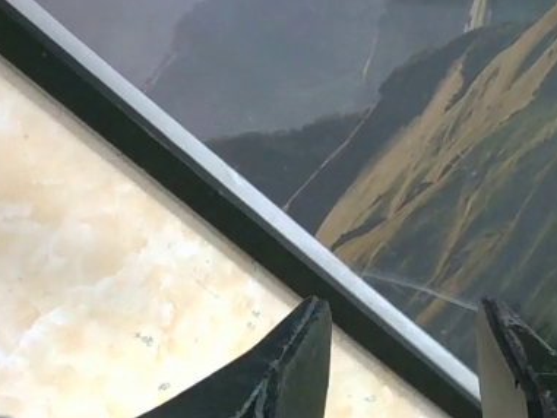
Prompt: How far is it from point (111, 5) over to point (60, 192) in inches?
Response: 3.5 inches

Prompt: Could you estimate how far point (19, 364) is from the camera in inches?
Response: 11.9 inches

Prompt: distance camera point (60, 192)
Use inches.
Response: 12.3 inches

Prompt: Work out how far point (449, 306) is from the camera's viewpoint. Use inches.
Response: 13.8 inches

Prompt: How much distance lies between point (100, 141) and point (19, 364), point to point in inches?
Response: 4.2 inches

